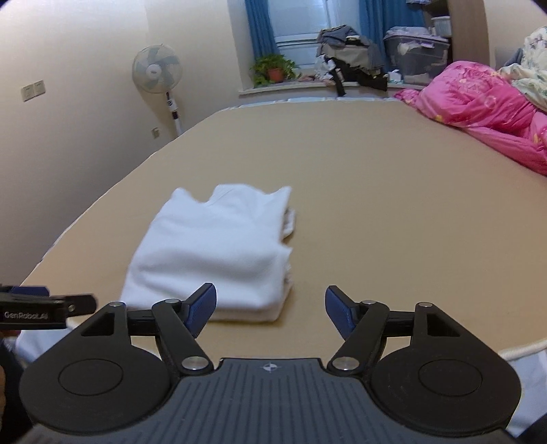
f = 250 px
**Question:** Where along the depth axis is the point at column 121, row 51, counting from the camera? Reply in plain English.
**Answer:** The depth is 1.41 m.

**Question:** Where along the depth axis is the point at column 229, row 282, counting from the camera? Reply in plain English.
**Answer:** The depth is 0.29 m.

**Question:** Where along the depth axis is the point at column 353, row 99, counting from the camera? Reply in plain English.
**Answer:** The depth is 1.36 m.

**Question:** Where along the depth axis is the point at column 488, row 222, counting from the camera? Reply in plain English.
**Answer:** The depth is 0.35 m.

